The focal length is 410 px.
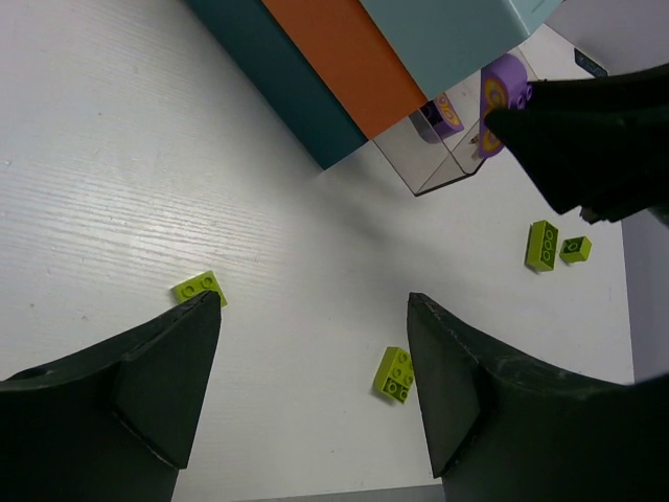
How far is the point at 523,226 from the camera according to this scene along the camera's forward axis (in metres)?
0.571

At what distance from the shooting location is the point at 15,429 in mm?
53

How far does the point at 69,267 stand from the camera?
0.988ft

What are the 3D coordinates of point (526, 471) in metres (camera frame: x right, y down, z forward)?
(0.031, 0.034, 0.064)

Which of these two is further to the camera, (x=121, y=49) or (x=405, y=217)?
(x=405, y=217)

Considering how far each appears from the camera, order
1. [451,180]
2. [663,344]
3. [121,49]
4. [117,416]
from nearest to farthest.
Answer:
[117,416]
[451,180]
[121,49]
[663,344]

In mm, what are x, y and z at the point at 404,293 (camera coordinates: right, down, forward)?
(85, 42, 450)

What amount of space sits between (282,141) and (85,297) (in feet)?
0.730

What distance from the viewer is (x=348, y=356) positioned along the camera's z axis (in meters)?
0.404

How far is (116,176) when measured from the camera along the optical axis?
32.6cm

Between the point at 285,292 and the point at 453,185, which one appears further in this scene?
the point at 453,185

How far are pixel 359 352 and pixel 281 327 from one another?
0.287ft

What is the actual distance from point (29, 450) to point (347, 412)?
36.3 centimetres

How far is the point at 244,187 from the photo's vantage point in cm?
37.8

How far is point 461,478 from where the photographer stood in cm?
8.8

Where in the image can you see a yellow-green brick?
(200, 288)

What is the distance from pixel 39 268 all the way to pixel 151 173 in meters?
0.110

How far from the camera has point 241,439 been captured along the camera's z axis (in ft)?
1.123
